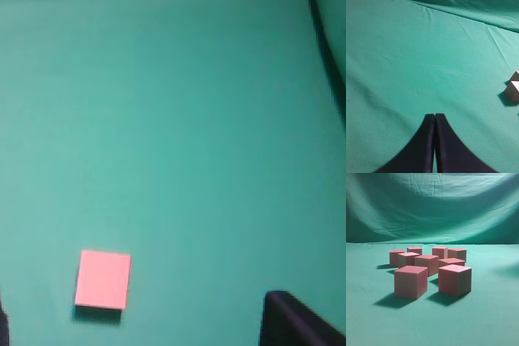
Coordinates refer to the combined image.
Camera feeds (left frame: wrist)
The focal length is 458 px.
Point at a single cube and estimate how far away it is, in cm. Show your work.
Position in the image: (103, 280)
Opposite edges: (100, 308), (106, 252)
Apparent span = sqrt((106 - 100)^2 + (308 - 252)^2) = 56 px
Real span: about 3.2 cm
Distance from the camera = focal length * real span / apparent span = 458 * 3.2 / 56 = 26.2 cm
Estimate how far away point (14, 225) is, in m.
0.290
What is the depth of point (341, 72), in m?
0.336
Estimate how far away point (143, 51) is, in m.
0.325
